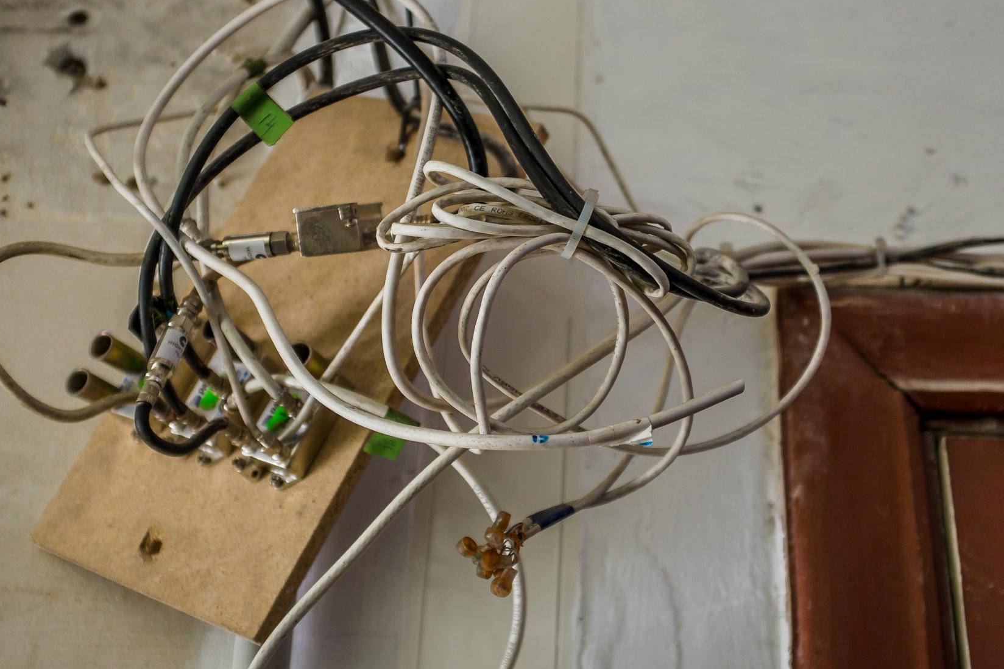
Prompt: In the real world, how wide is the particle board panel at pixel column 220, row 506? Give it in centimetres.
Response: 12.3

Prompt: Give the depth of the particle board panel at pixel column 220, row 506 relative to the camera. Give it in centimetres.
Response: 45.7

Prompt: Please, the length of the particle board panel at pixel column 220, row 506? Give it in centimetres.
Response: 25.0

